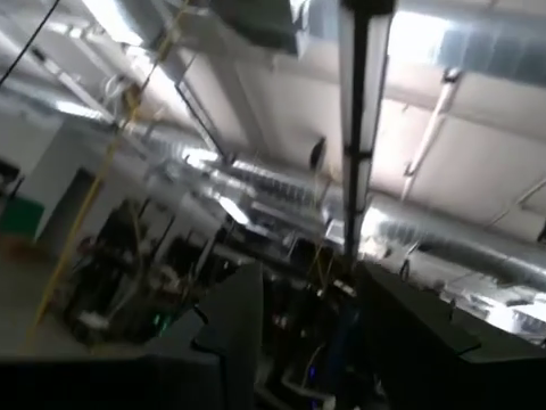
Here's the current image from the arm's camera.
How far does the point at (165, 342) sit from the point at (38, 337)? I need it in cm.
Approximately 423.8 centimetres.
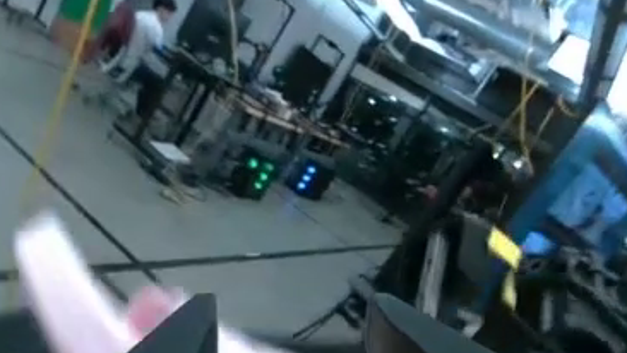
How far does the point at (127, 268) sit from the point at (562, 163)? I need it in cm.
Approximately 239.3 centimetres.
